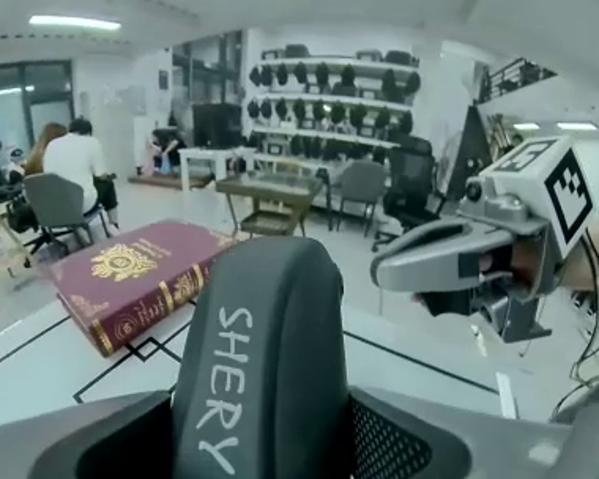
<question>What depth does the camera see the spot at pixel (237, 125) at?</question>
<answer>around 259 cm</answer>
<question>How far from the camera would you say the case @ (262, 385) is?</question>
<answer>around 7 cm</answer>
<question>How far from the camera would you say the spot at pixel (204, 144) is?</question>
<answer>around 246 cm</answer>
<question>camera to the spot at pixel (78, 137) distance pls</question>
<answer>around 129 cm</answer>
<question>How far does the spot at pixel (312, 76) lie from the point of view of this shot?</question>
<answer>around 265 cm</answer>
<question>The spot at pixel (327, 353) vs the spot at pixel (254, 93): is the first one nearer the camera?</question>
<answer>yes</answer>
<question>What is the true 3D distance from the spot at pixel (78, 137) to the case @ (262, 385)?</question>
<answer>around 221 cm</answer>
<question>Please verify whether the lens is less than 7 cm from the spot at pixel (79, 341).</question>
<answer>no</answer>
